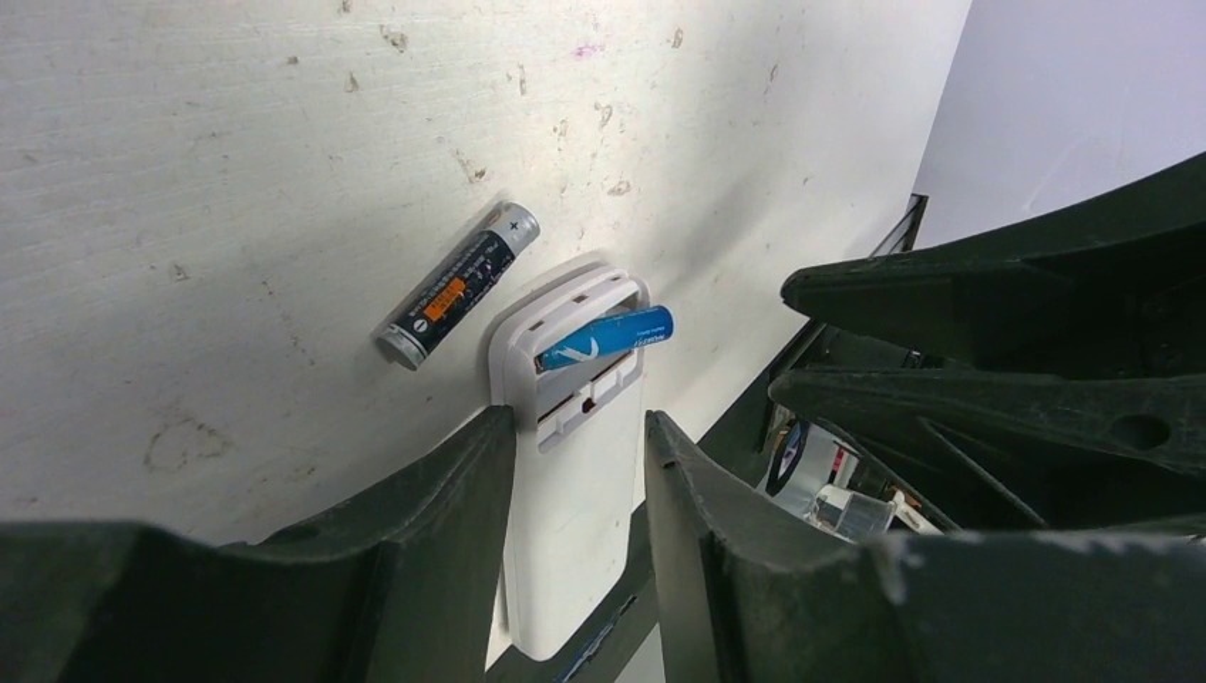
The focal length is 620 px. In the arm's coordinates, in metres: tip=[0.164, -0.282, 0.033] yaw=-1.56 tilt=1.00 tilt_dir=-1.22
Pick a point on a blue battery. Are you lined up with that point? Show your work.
Blue battery: at (622, 333)
Where the gripper would land if lowered vertically: (543, 402)
Gap right in the picture ≈ 0.026 m
Gap up in the picture ≈ 0.010 m
Picture right, in the arm's axes = (cos(yaw), sin(yaw)) = (cos(-1.56), sin(-1.56)) = (0.011, -1.000)
Picture up, in the arm's axes = (-sin(yaw), cos(yaw)) = (1.000, 0.011)
Move = gap right * picture right + gap up * picture up = 0.026 * (0.011, -1.000) + 0.010 * (1.000, 0.011) = (0.010, -0.026) m
New position = tip + move = (0.164, -0.282) + (0.010, -0.026) = (0.174, -0.308) m
Length of the move = sqrt(0.010^2 + (-0.026)^2) = 0.028 m
Lined up (within 0.02 m)? 0.028 >= 0.02, so no
